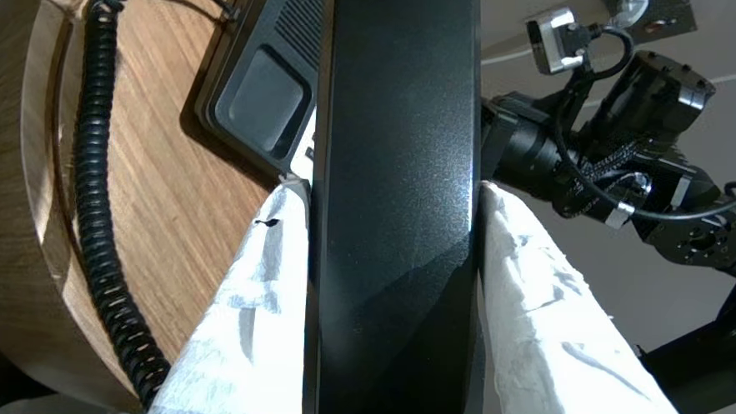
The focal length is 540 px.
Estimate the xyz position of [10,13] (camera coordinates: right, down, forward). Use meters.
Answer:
(-0.189, -0.102, 0.283)

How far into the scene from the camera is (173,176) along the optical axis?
32.1 cm

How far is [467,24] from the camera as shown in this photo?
0.106m

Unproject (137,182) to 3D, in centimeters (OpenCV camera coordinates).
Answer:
(-12.9, -1.4, 30.2)

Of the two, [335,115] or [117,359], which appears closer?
[335,115]

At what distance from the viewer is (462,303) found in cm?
9.8

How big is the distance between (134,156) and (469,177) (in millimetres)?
251

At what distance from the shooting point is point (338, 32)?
0.104 m

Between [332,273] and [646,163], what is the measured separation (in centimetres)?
36.9

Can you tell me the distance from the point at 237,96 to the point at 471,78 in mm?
247

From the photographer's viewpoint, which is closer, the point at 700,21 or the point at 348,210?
the point at 348,210

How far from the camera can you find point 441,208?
10.0 cm

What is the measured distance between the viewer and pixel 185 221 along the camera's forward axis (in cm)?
32.6

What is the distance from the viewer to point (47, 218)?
0.256m

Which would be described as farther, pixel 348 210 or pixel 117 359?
pixel 117 359

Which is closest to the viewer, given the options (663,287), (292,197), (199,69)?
(292,197)

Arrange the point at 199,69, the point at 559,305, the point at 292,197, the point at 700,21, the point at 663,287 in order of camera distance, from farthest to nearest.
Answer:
the point at 663,287, the point at 700,21, the point at 199,69, the point at 292,197, the point at 559,305

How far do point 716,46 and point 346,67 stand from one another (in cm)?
89.7

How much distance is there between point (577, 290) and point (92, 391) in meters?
0.323

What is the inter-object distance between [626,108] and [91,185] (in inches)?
13.58

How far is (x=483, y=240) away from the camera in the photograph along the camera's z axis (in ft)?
0.327

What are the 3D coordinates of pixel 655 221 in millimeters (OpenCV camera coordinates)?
(208, 11, 403)

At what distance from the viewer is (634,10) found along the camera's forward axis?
68.6cm
